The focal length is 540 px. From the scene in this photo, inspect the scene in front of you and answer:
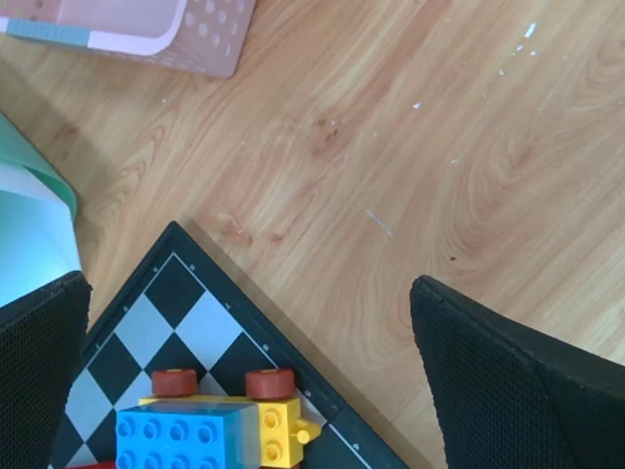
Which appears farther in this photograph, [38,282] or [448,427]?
[38,282]

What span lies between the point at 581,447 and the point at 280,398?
0.228m

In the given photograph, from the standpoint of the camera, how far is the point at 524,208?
0.969ft

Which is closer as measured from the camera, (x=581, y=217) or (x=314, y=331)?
(x=581, y=217)

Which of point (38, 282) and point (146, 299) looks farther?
point (38, 282)

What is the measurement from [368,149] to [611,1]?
0.143 metres

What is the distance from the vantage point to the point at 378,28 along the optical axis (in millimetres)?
332

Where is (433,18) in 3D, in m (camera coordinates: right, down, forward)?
(0.070, -0.127, 0.321)

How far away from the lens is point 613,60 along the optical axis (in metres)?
0.287

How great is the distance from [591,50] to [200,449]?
0.918 ft

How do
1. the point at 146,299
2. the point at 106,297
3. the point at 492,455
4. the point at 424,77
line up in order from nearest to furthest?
1. the point at 492,455
2. the point at 424,77
3. the point at 146,299
4. the point at 106,297

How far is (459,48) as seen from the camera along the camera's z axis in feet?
1.030

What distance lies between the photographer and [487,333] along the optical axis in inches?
4.16

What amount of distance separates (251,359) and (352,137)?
147 millimetres

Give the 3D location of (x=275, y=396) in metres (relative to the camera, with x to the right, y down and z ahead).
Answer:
(-0.021, 0.085, 0.287)

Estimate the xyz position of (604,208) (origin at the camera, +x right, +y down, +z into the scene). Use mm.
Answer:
(143, -13, 283)

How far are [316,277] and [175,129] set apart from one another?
15.1 centimetres

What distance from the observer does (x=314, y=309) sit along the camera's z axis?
0.330 metres

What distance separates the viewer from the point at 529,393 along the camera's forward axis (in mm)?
91

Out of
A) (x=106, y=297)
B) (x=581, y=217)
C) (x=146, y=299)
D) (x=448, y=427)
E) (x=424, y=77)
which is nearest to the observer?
(x=448, y=427)

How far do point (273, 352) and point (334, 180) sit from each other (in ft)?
0.359

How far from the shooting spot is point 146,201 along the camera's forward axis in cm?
38.3

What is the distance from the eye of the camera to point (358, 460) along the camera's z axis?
0.292 meters
